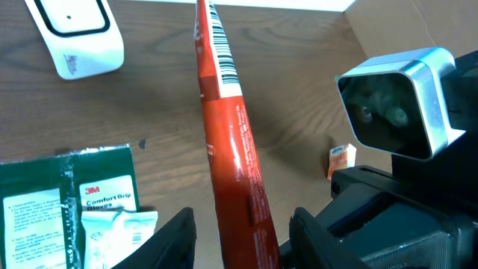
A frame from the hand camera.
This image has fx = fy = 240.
Give the green package's location relative to the fingertip point as (x, y, z) in centimeters; axes follow the camera with x right, y down, z forward. (-22.1, 2.8, 19.0)
How would the fingertips need to move, in centimeters along the camera axes x right, y down, z forward, to reach the packet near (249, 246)? Give x, y, z. (0.4, 0.3, -1.6)
